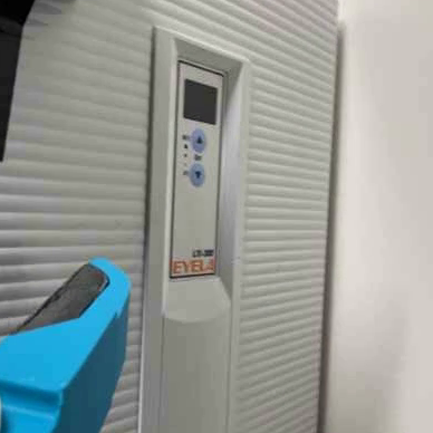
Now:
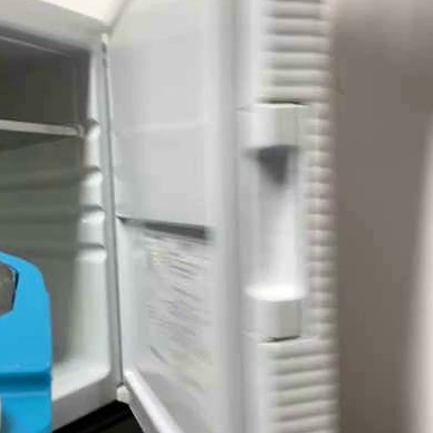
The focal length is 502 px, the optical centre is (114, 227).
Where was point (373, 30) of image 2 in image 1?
out of view
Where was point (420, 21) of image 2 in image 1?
out of view
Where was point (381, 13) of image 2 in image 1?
out of view
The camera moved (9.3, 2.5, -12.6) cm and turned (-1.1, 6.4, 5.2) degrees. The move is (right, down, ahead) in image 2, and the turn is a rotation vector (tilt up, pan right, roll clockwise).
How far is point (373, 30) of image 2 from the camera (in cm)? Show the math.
Same point in image 1: out of view, so can't triangulate
Estimated depth ≈ 34.9 cm
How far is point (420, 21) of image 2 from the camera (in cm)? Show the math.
Same point in image 1: out of view, so can't triangulate
Estimated depth ≈ 32.0 cm
